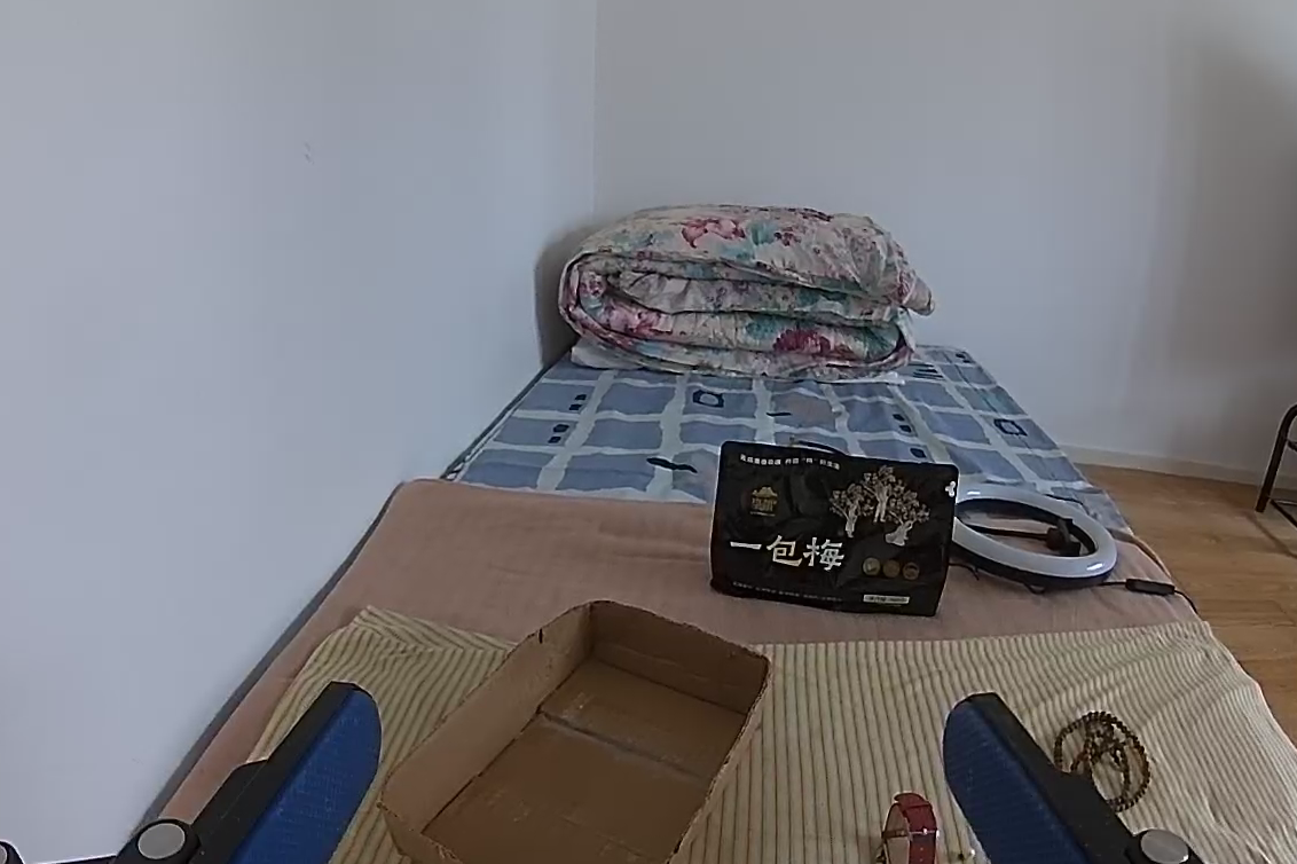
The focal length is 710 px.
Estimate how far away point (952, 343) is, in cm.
178.3
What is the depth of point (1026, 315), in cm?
171.7
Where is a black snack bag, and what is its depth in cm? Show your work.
Location: (814, 525)
Opposite edges: (714, 514), (949, 545)
Span in the image = sqrt((949 - 714)**2 + (545 - 514)**2) = 237 px
True span ~ 23.3 cm
Depth = focal length * true span / span in the image = 710 * 23.3 / 237 = 69.8 cm
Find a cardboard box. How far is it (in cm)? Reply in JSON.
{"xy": [559, 794], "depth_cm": 45.9}
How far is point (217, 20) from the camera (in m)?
0.376
